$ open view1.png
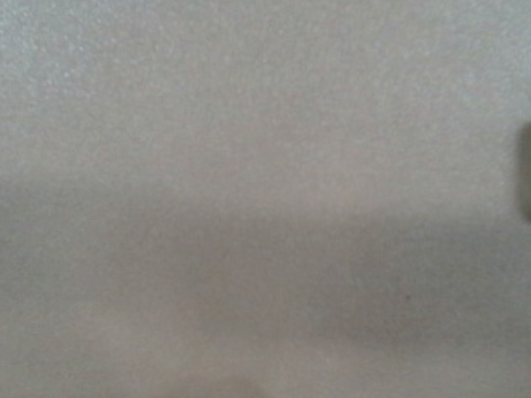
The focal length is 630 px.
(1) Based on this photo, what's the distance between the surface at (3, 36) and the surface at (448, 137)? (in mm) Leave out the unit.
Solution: 100
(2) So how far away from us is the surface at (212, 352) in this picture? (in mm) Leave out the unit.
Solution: 147
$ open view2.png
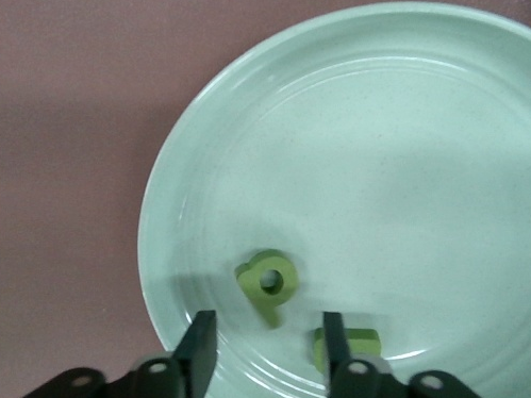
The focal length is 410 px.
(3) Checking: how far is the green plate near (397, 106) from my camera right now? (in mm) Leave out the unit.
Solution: 158
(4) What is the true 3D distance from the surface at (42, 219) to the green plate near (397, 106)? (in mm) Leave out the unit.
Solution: 166
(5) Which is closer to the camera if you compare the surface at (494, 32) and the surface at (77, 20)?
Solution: surface at (494, 32)
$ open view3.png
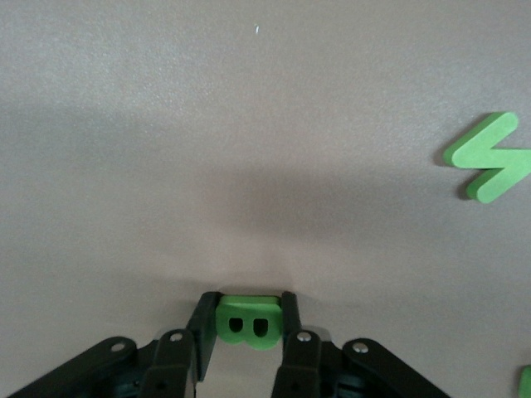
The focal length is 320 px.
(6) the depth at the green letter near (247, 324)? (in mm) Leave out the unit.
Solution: 149
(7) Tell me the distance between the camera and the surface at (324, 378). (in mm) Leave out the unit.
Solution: 107
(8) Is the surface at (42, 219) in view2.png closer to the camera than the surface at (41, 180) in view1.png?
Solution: No
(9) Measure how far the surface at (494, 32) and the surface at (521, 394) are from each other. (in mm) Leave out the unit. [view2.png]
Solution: 154
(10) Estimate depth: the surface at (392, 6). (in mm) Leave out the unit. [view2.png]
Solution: 127
